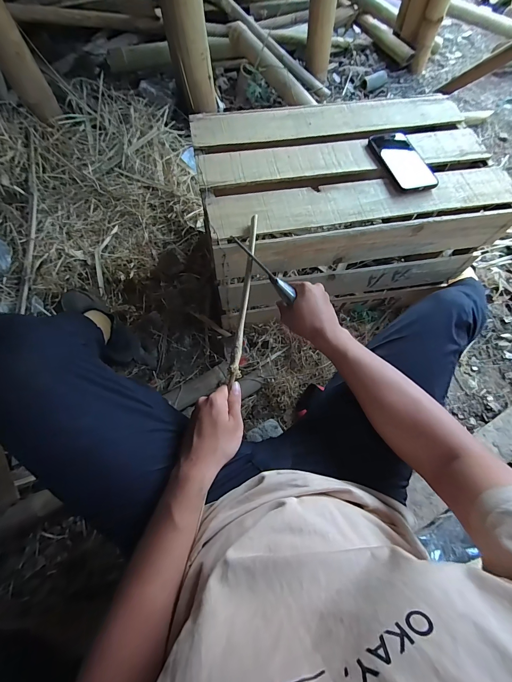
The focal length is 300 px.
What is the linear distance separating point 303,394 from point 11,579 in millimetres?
683

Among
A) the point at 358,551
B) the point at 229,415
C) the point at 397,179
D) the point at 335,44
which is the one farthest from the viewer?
the point at 335,44

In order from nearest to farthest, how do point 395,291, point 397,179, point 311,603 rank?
point 311,603, point 397,179, point 395,291

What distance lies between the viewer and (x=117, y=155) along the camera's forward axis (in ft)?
3.35

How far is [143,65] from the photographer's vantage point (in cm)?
124.3

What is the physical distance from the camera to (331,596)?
0.808 ft

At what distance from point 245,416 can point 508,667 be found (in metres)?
0.59

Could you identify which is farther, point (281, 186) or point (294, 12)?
point (294, 12)

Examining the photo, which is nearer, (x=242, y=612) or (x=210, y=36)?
(x=242, y=612)

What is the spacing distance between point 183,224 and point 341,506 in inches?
35.32

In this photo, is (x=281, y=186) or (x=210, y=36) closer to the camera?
(x=281, y=186)

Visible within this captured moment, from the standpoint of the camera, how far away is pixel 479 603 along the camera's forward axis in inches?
8.12

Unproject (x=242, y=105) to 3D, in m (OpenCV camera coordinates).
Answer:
(-0.054, -0.977, 1.262)

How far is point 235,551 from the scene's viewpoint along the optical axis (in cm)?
30.3

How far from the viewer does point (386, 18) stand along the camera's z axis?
147.1 cm

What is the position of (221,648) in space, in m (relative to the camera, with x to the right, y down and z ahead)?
(-0.025, 0.224, 0.222)

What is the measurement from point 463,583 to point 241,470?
0.28 m

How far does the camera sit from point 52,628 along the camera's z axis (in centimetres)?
54.9

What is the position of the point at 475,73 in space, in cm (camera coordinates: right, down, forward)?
(81.7, -99.9, 113.5)

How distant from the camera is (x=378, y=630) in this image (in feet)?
0.66

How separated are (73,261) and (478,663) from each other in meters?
1.01

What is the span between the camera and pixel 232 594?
264mm

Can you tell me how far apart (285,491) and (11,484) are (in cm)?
54.3
